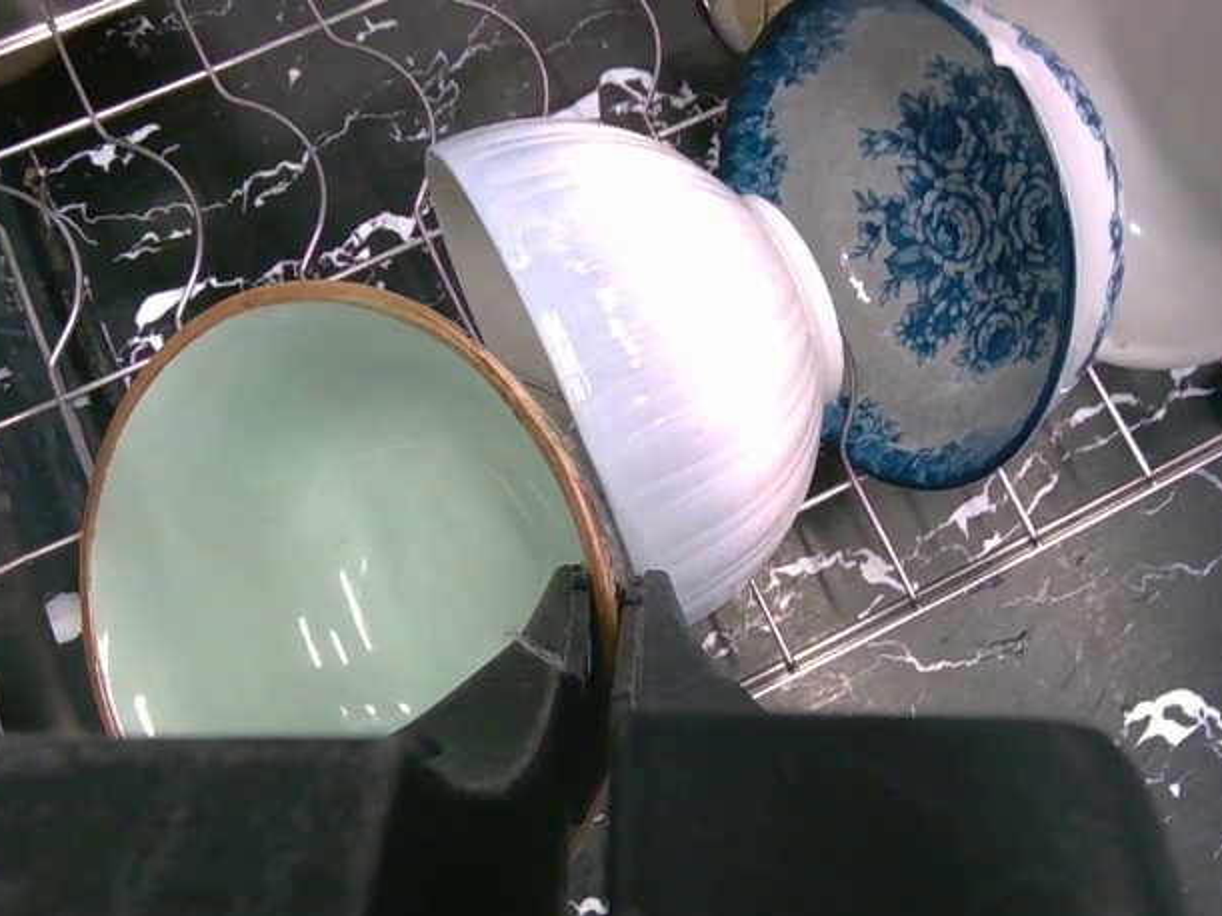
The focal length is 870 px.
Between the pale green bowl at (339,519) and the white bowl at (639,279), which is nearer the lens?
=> white bowl
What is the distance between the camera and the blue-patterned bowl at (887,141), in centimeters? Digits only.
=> 23.7
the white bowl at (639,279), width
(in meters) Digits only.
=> 0.094
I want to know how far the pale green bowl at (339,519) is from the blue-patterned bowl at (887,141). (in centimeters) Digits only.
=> 17.3
